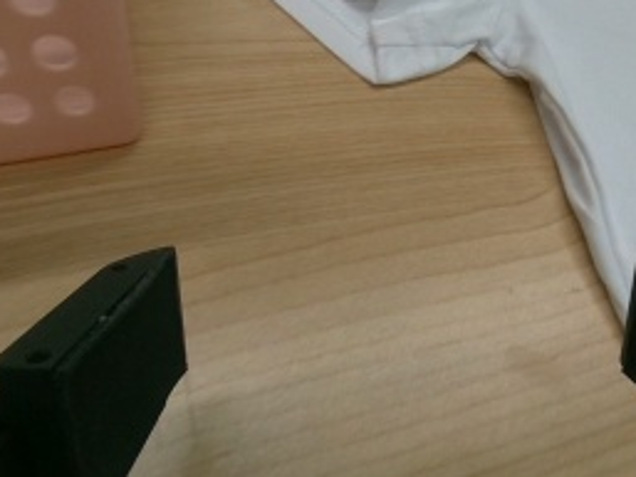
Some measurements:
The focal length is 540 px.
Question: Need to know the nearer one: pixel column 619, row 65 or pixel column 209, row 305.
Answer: Pixel column 209, row 305

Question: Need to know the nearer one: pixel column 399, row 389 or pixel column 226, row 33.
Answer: Pixel column 399, row 389

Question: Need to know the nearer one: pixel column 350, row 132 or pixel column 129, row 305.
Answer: Pixel column 129, row 305

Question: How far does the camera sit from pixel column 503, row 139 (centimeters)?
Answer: Approximately 18.0 cm

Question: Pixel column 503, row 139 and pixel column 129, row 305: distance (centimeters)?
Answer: Approximately 14.3 cm

